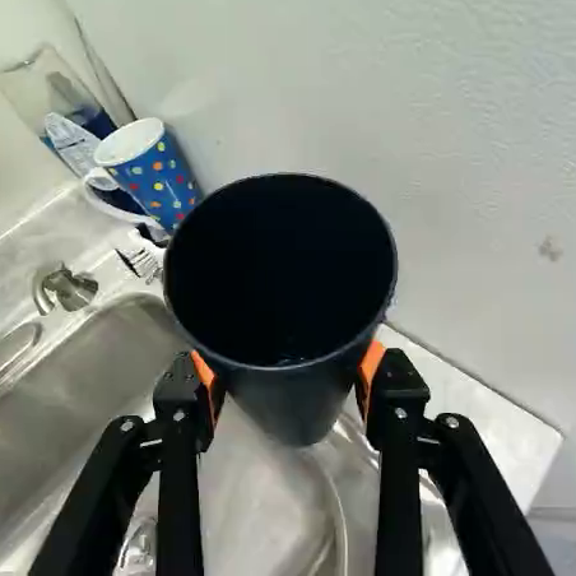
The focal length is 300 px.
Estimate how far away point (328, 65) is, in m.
0.15
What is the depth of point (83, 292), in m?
0.42
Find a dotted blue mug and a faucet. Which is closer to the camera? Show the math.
Dotted blue mug: pixel (140, 156), depth ≈ 32.6 cm
Faucet: pixel (75, 289), depth ≈ 41.0 cm
Compare the depths: 32.6 < 41.0
Closer to the camera: dotted blue mug
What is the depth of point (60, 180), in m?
0.44
